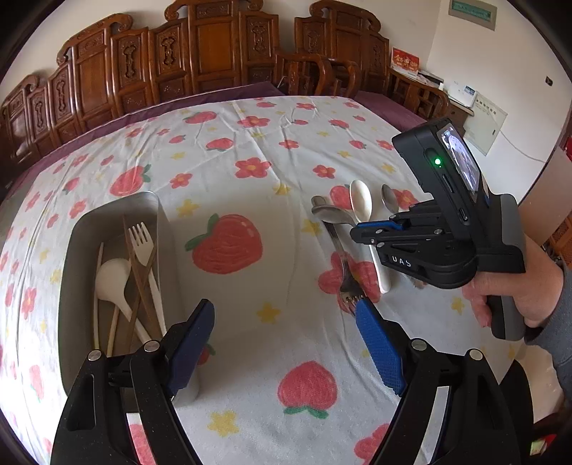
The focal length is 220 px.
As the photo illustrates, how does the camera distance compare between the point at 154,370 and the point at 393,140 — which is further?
the point at 393,140

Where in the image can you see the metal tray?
[77, 250]

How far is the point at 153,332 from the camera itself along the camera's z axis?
0.541ft

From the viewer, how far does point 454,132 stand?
0.376 ft

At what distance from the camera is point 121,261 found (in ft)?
0.60

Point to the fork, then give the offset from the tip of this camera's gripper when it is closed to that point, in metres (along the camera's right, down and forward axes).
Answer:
[345,275], offset (0.062, -0.001, 0.089)

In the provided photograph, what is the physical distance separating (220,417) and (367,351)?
142 millimetres

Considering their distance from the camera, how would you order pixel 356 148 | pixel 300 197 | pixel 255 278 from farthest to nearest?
pixel 356 148 → pixel 300 197 → pixel 255 278

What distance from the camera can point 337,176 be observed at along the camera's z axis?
318 millimetres

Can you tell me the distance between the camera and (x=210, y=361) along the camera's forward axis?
0.527ft

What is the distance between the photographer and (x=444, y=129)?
105 mm

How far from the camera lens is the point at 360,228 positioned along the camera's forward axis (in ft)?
0.75

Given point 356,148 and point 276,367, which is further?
point 356,148

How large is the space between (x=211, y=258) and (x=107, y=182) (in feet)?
0.91

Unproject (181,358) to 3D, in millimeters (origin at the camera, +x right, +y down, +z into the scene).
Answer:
(-42, 46, 73)

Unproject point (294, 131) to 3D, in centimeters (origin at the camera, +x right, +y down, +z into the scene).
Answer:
(1.8, -22.3, 39.8)

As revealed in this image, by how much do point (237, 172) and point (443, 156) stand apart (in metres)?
0.27

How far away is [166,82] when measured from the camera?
78.2 cm

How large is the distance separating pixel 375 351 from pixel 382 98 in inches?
56.13

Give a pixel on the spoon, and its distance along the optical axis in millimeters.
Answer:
(330, 215), 257 millimeters

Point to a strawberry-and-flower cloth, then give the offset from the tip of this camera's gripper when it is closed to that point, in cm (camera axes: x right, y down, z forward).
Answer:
(250, 150), offset (-5.9, -19.0, 21.2)
